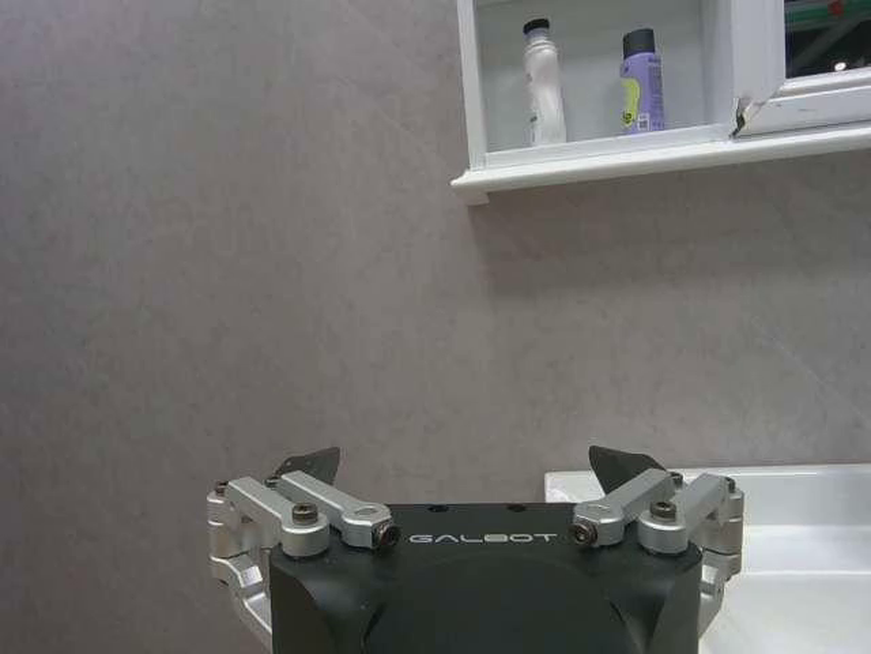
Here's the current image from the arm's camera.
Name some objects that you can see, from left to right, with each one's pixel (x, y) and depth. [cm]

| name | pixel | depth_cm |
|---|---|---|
| white bottle | [540, 60] | 60.1 |
| purple bottle | [641, 78] | 58.9 |
| white wall cabinet | [731, 97] | 54.4 |
| white sink | [803, 586] | 56.1 |

